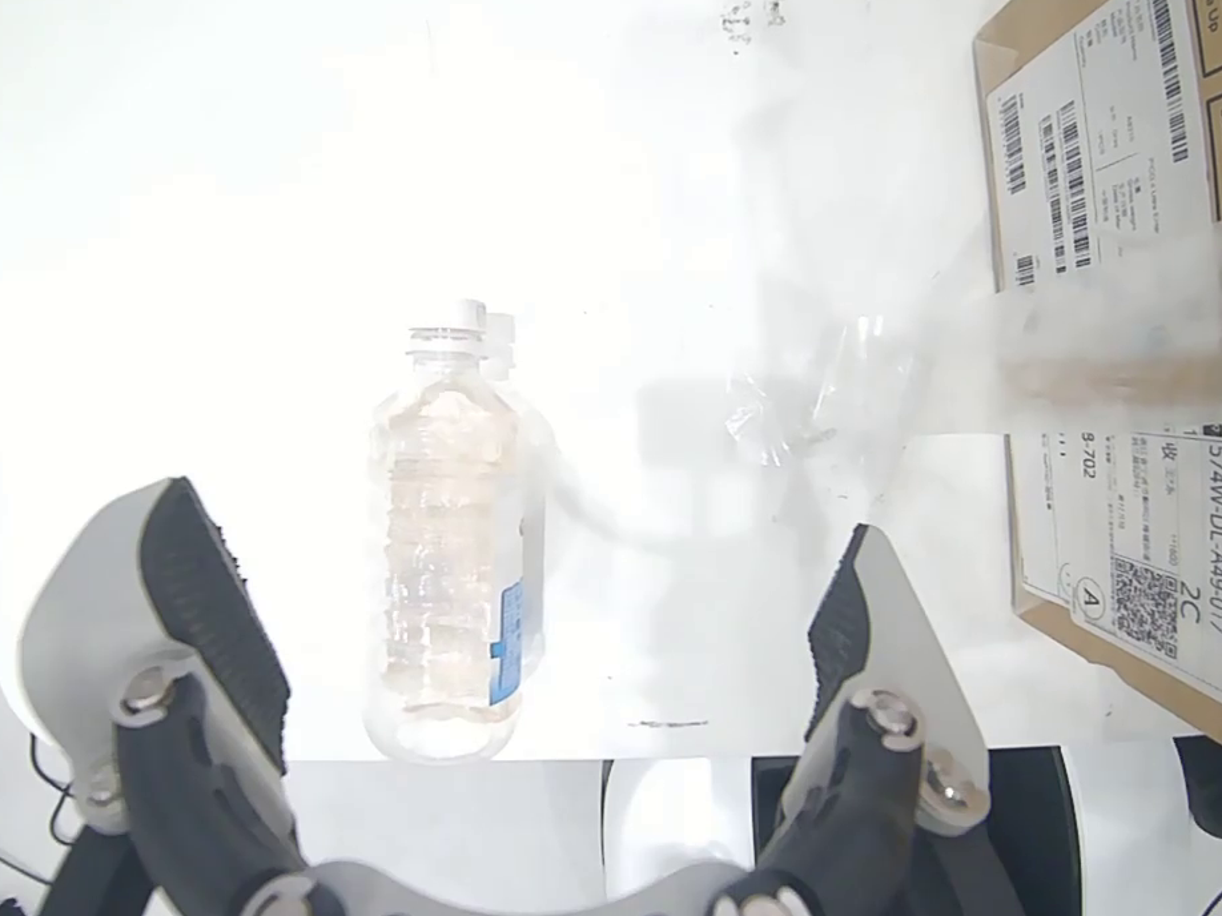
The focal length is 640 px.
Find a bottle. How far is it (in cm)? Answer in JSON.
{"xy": [446, 442], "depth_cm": 23.5}
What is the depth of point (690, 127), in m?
0.252
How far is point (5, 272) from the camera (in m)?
0.297
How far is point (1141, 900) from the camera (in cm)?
57.4
